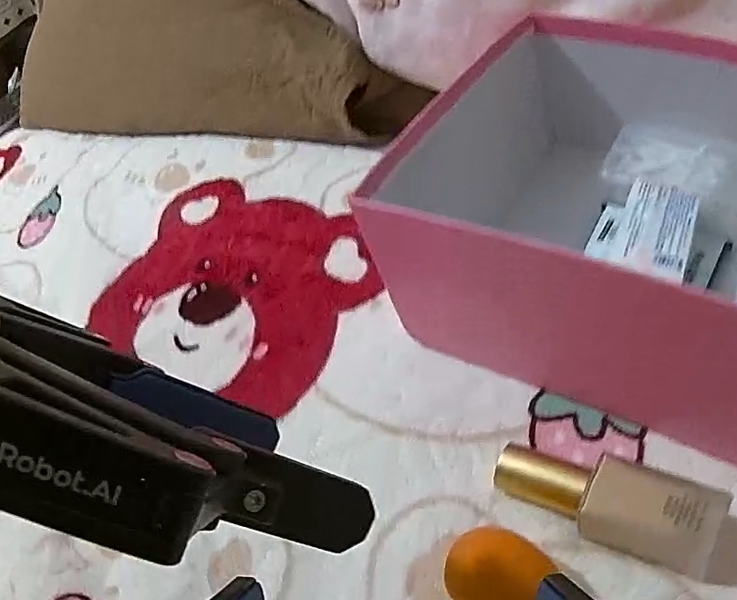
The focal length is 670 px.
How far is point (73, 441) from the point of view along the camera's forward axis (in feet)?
0.352

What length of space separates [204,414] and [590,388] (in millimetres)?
195

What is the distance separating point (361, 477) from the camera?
1.115 feet

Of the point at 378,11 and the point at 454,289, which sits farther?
the point at 378,11

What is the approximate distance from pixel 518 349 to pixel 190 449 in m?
0.227

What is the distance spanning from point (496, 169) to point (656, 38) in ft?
0.436

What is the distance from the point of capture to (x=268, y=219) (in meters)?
0.516

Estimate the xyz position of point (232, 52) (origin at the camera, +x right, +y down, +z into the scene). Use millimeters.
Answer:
(-122, -228, 581)

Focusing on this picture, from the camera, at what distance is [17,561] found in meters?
0.348

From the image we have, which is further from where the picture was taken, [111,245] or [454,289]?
[111,245]

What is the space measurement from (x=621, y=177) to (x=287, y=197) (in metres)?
0.252

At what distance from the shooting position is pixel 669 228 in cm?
34.4

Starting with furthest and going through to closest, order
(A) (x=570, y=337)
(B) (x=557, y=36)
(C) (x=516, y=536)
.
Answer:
(B) (x=557, y=36), (A) (x=570, y=337), (C) (x=516, y=536)

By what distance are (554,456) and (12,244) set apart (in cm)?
57.4

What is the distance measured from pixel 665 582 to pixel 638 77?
301mm

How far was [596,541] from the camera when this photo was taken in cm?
27.8

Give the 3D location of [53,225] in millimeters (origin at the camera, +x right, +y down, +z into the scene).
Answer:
(-312, -86, 628)

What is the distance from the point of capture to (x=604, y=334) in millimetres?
280

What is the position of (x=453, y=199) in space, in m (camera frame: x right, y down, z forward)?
(0.049, -0.059, 0.393)

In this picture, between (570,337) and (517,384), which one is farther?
(517,384)

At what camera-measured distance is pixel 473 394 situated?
359 millimetres

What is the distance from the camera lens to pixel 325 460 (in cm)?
35.4

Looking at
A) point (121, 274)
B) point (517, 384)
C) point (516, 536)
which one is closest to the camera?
point (516, 536)
